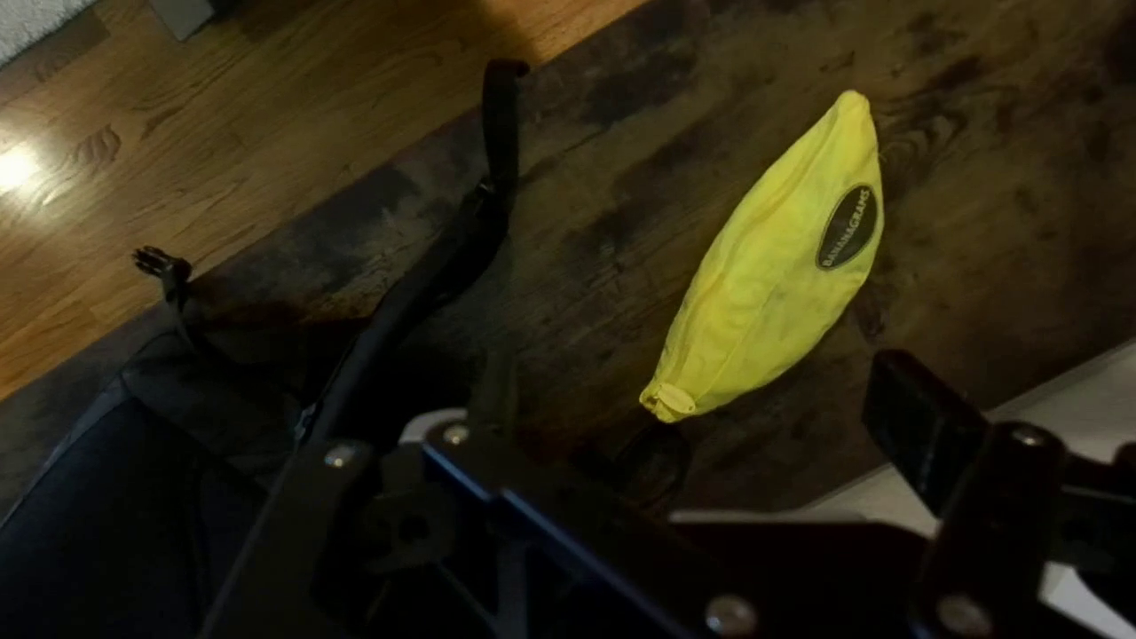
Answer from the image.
Question: length the banana toy please
A: 19.9 cm
B: 10.3 cm
Answer: A

Question: The banana toy less wide than 6.8 cm?
A: Yes
B: No
Answer: B

Question: What's the depth to the desk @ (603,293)?
A: 22.0 cm
B: 42.2 cm
C: 6.0 cm
D: 11.5 cm
Answer: B

Question: What's the distance from my viewpoint to the banana toy?
A: 36.7 cm
B: 58.3 cm
Answer: A

